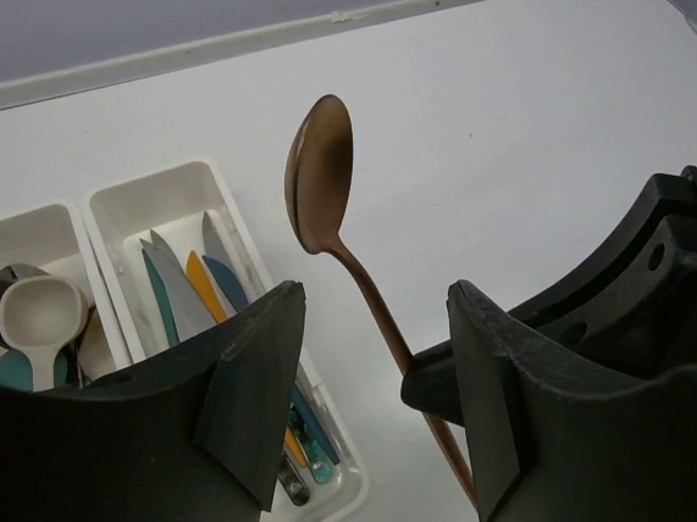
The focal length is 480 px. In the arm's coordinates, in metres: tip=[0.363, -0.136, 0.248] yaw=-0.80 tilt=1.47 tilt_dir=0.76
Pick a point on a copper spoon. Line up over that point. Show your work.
Copper spoon: pixel (319, 173)
Going straight down, the gripper lands at: (342, 415)
Error right in the image: about -0.020 m
Error up in the image: about 0.032 m
Image right, in the arm's axes = (cos(yaw), sin(yaw)) = (cos(-0.80), sin(-0.80)) = (0.697, -0.717)
Image up, in the arm's axes = (-sin(yaw), cos(yaw)) = (0.717, 0.697)
Move = error right * image right + error up * image up = -0.020 * (0.697, -0.717) + 0.032 * (0.717, 0.697) = (0.009, 0.037) m
Target = tip + move = (0.363, -0.136) + (0.009, 0.037) = (0.372, -0.099) m
Length of the move = sqrt(0.009^2 + 0.037^2) = 0.038 m
Lined up before the move (within 0.02 m)? 0.038 >= 0.02, so no
